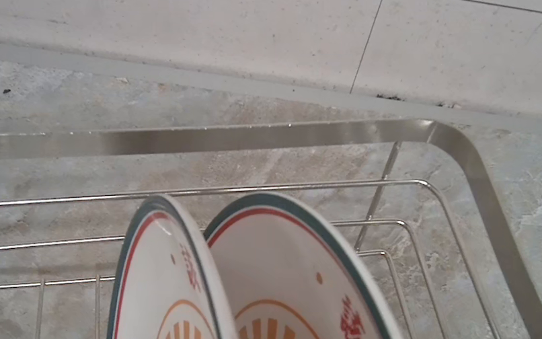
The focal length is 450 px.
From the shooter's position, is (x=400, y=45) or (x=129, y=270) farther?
(x=400, y=45)

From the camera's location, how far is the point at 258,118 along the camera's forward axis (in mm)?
377

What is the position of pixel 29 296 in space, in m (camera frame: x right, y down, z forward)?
(-0.147, 0.073, 0.260)

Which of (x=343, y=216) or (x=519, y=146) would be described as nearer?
(x=343, y=216)

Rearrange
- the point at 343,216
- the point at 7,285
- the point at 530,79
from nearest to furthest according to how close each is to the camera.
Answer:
the point at 7,285 → the point at 343,216 → the point at 530,79

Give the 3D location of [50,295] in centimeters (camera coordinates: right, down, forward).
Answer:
(-13.5, 7.3, 26.3)

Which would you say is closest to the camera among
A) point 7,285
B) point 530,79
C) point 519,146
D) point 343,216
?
point 7,285

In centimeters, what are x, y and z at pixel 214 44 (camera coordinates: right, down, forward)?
(-5.0, -9.3, 41.1)

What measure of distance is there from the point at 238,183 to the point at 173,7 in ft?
0.490

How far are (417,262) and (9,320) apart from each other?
0.873ft

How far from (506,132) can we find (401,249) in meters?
0.159

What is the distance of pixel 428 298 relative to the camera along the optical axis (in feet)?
0.986

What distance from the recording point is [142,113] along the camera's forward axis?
0.362 m

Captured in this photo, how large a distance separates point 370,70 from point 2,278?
0.329 m

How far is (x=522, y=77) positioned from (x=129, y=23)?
339 millimetres

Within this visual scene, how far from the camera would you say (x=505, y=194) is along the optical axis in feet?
1.198

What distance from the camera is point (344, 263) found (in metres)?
0.112

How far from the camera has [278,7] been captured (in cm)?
38.9

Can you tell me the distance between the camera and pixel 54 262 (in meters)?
0.276

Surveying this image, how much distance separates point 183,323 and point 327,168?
22.3 centimetres

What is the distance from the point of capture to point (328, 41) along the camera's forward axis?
1.342 ft

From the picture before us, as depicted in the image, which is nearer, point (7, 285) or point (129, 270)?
point (129, 270)

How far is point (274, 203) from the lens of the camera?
0.449 feet
